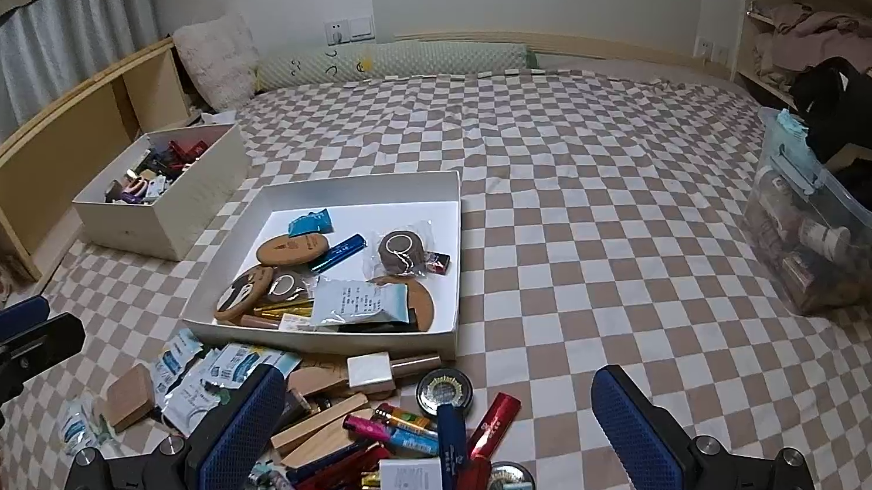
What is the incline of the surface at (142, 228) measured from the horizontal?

89°

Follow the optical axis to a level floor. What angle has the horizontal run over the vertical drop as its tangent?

47°

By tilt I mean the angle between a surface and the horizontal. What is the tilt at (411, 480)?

16°

